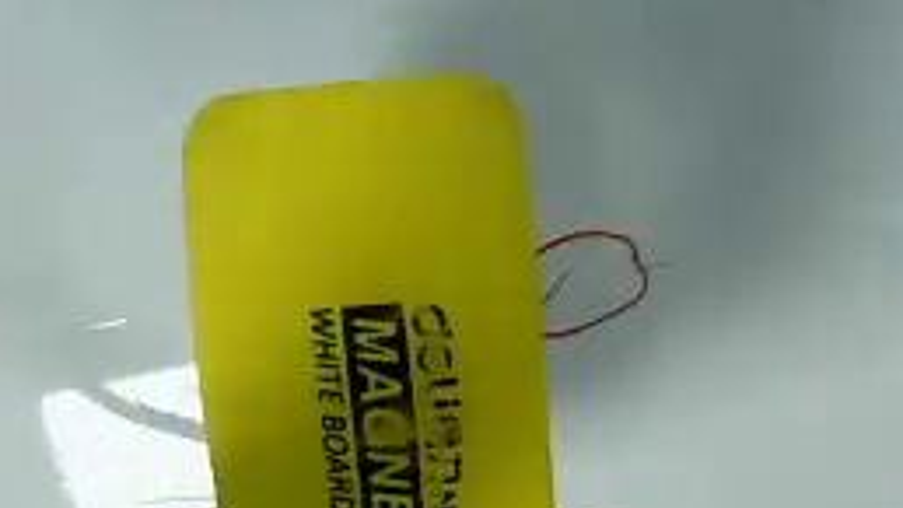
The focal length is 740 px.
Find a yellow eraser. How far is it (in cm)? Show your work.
Pixel: (358, 211)
Opposite edges: (210, 446), (548, 420)
Span in pixels = √((548 - 210)² + (446 - 420)²) = 339 px
Physical span ≈ 4.6 cm
Depth = focal length × physical span / span in pixels = 740 × 4.6 / 339 = 10.0 cm
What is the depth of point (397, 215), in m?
0.099
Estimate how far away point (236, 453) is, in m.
0.095
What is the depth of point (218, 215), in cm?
9.9
